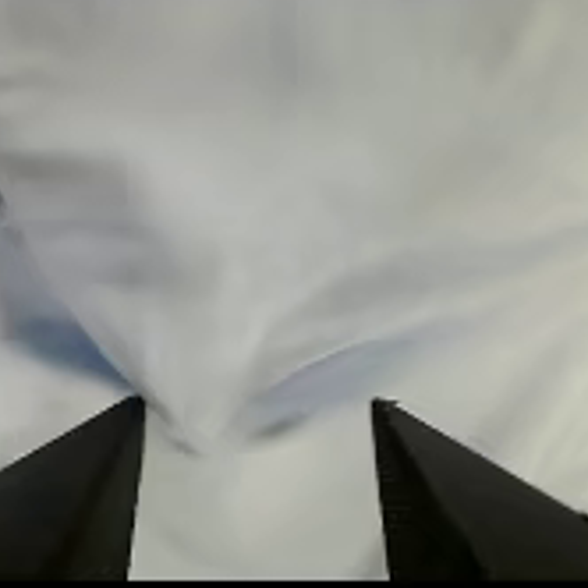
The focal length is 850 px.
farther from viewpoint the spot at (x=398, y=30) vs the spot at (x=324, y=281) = spot at (x=324, y=281)
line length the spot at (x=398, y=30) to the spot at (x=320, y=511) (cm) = 16
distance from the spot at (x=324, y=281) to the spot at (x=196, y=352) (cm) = 4
